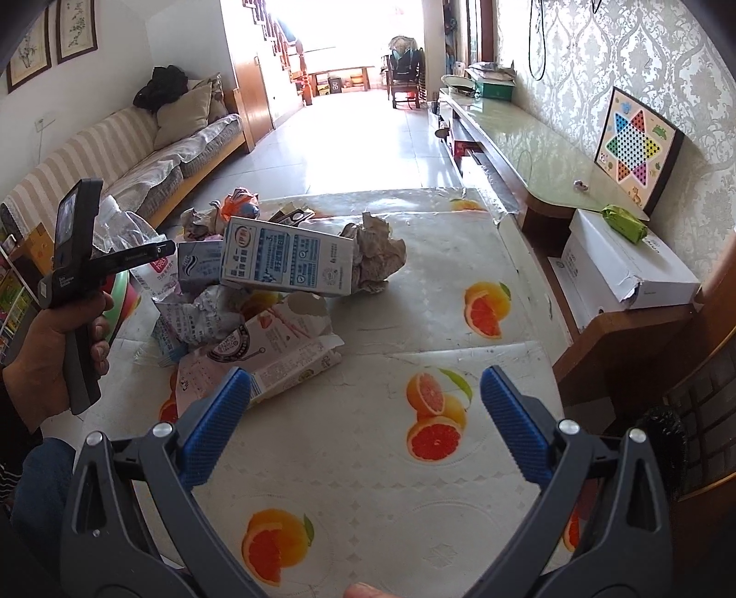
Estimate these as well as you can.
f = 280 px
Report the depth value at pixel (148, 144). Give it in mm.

1383 millimetres

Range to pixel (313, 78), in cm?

345.3 centimetres

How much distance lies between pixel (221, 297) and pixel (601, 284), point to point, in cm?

57.3 centimetres

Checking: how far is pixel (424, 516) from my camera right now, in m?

0.149 metres

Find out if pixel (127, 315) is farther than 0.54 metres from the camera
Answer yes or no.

No

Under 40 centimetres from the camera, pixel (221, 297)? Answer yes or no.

Yes

